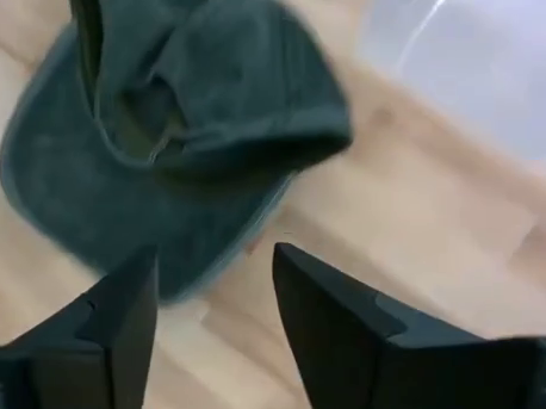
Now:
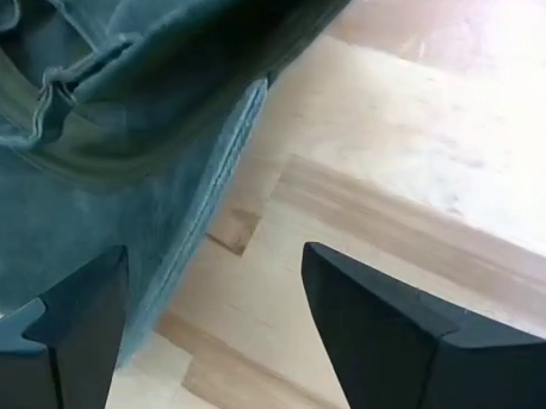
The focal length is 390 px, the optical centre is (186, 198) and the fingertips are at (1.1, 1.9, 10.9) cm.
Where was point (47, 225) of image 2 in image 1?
[135, 215]
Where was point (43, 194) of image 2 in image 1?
[138, 195]
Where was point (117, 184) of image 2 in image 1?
[189, 198]
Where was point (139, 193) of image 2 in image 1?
[204, 207]
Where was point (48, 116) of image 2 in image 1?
[159, 154]
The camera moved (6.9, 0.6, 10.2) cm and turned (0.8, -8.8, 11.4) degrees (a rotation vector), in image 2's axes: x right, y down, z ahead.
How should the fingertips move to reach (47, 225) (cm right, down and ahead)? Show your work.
Match in image 1: (135, 215)
Lens distortion: small
Without the rotation = (135, 215) rotated by (-0.8, 8.8, -11.4) degrees = (200, 224)
Disparity in x = 200 - 47 = 153 px
Pixels from centre = 200 - 186 = 14 px
Depth = (focal length × move right - pixels from centre × move ahead) / disparity = (390 × 6.9 - 14 × 10.2) / 153 = (2691 - 142.8) / 153 = 2548.2 / 153 = 16.7 cm
Right of the camera = (x - centre x) × depth / focal length = (47 - 186) × 16.7 / 390 = -6.0 cm
Down from the camera = (y - centre y) × depth / focal length = (225 - 198) × 16.7 / 390 = 1.2 cm
From the fingertips = (right, down, depth) - fingertips = (-6.0, 1.2, 16.7) - (1.1, 1.9, 10.9) = (-7.1, -0.7, 5.8) cm
Between the fingers? no
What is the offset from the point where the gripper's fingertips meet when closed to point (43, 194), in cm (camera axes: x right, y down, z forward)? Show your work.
Match in image 1: (138, 195)
Lens distortion: small
Without the rotation = (138, 195) rotated by (-0.8, 8.8, -11.4) degrees = (199, 204)
Disparity in x = 199 - 43 = 156 px
Pixels from centre = 199 - 186 = 13 px
Depth = (focal length × move right - pixels from centre × move ahead) / disparity = (390 × 6.9 - 13 × 10.2) / 156 = (2691 - 132.6) / 156 = 2558.4 / 156 = 16.4 cm
Right of the camera = (x - centre x) × depth / focal length = (43 - 186) × 16.4 / 390 = -6.0 cm
Down from the camera = (y - centre y) × depth / focal length = (194 - 198) × 16.4 / 390 = -0.2 cm
From the fingertips = (right, down, depth) - fingertips = (-6.0, -0.2, 16.4) - (1.1, 1.9, 10.9) = (-7.1, -2.1, 5.5) cm
Between the fingers? no
